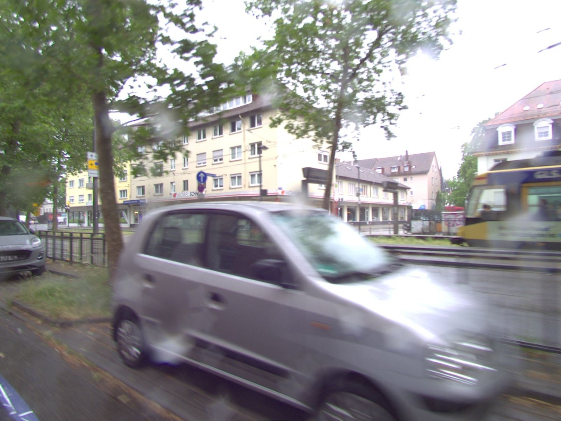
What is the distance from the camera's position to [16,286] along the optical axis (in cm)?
759

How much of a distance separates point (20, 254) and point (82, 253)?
1.47 metres

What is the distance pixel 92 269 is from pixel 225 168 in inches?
1117

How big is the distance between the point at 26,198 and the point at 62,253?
383 cm

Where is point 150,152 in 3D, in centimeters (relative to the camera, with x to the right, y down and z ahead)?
(-264, -115, 711)

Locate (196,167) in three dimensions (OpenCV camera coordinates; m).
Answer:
(-9.61, -4.73, 39.83)

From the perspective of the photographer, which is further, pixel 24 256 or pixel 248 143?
pixel 248 143

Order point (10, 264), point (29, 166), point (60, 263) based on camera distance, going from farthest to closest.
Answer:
point (29, 166) → point (60, 263) → point (10, 264)

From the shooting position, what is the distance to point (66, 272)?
28.7 feet

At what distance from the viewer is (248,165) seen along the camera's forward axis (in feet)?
114

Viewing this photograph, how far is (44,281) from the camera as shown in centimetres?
836

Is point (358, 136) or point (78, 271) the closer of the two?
point (78, 271)

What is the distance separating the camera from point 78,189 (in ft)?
200

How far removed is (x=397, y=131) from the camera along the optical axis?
44.8ft

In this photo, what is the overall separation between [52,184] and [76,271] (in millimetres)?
4485

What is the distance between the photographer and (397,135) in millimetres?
13819

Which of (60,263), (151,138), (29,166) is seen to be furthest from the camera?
(29,166)

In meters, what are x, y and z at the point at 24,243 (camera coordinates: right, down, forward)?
(-6.28, 0.78, 8.49)

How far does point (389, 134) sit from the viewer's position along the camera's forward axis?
13.6m

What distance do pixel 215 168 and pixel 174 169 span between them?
7811mm

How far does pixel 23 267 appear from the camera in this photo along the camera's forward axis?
8.34m

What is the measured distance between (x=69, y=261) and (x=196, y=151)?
101ft

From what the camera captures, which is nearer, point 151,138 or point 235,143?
point 151,138
